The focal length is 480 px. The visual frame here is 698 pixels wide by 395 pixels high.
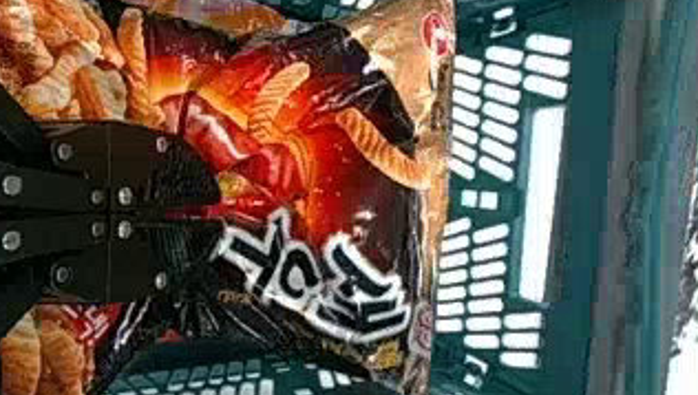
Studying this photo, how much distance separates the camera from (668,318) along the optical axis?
1815 mm

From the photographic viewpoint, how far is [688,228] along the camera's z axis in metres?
1.835

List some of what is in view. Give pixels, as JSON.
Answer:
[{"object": "green-looking crate", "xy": [608, 215]}, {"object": "snack bag", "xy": [288, 157]}]

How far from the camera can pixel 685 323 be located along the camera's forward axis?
188.1 cm

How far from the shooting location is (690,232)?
1849 mm
